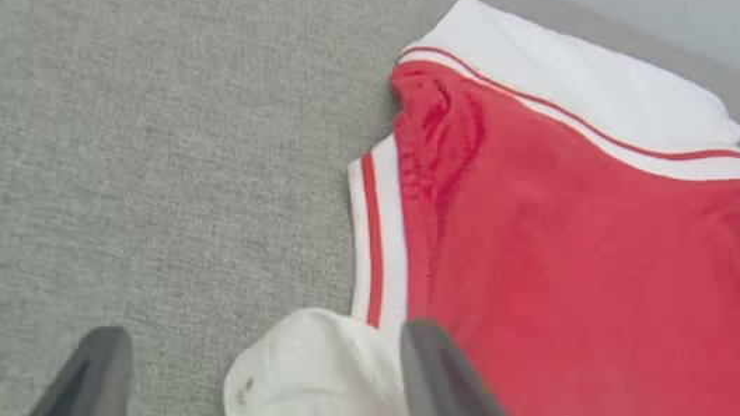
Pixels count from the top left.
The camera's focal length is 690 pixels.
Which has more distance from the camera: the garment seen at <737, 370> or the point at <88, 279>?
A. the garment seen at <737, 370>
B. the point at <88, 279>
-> A
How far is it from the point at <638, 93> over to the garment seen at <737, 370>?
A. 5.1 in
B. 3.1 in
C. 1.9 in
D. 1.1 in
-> A
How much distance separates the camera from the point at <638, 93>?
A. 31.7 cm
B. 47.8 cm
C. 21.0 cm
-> A
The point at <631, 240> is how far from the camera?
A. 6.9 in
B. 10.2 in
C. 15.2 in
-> B
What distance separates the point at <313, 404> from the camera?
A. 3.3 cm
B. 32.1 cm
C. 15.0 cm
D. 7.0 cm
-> C
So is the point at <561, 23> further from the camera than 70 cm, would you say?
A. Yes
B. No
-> B
